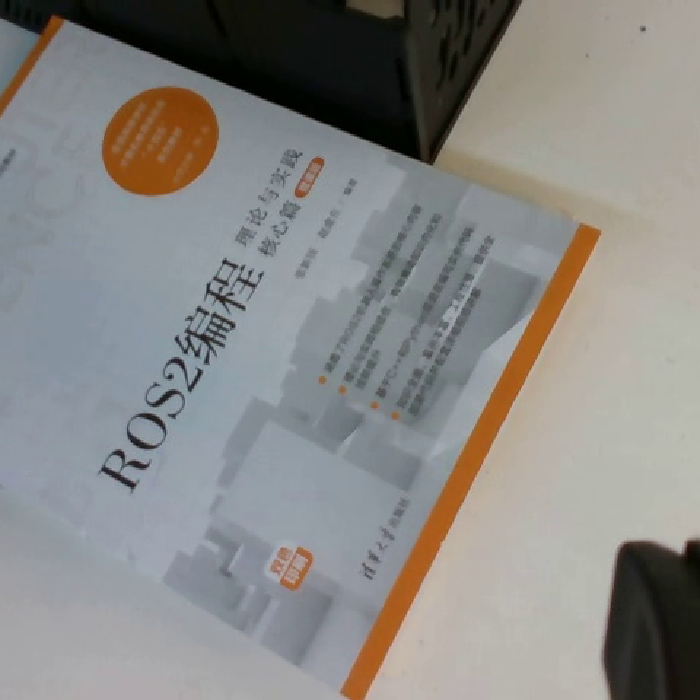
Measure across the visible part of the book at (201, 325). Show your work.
True size ≈ 18.9 cm
Endpoints: (92, 541), (307, 119)
Size in the image = √((307 − 92)² + (541 − 119)²) = 474 px
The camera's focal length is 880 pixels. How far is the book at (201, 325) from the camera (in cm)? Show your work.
Depth = focal length × true size / size in the image = 880 × 18.9 / 474 = 35.1 cm
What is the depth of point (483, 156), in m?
0.384
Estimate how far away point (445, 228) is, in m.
0.341
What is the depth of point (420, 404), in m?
0.320
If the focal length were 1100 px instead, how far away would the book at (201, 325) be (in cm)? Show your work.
Depth = focal length × true size / size in the image = 1100 × 18.9 / 474 = 43.9 cm
